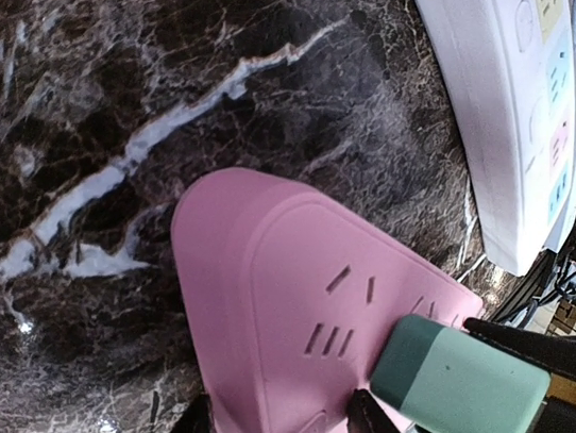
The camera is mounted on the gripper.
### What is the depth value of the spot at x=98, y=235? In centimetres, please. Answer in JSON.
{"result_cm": 7.4}

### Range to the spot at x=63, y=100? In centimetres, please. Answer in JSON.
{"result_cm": 5.9}

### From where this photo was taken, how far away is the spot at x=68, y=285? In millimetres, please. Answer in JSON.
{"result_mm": 74}

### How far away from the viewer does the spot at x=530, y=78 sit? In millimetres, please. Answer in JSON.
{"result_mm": 102}

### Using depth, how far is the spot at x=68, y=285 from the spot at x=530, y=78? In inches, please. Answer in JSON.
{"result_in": 6.0}

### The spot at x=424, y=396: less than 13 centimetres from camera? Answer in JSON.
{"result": true}

